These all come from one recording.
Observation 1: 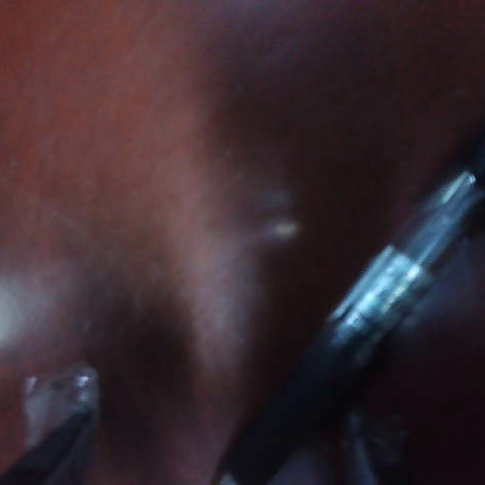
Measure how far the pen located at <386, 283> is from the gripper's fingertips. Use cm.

4.5 centimeters.

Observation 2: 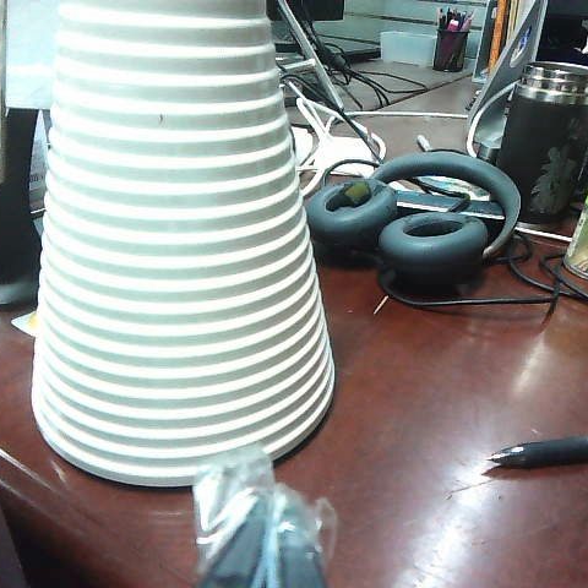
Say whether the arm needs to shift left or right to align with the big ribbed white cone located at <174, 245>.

Left.

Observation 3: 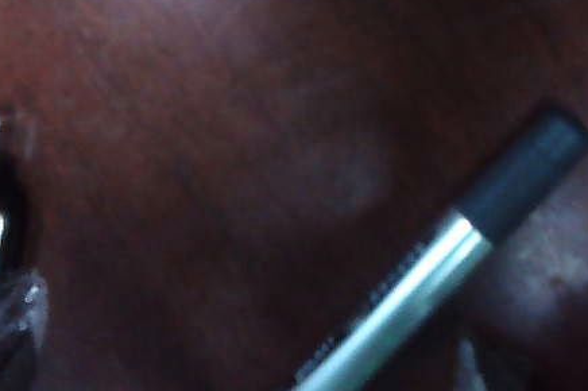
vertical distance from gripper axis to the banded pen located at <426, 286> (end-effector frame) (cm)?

0.9 centimeters up.

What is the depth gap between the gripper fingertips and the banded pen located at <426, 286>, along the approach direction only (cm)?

0.6 centimeters.

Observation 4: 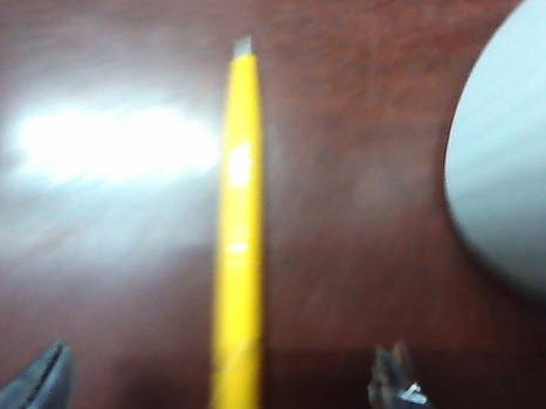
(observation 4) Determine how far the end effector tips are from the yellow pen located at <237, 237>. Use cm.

3.8 centimeters.

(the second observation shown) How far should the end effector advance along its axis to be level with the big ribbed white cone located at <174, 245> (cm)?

14.9 centimeters.

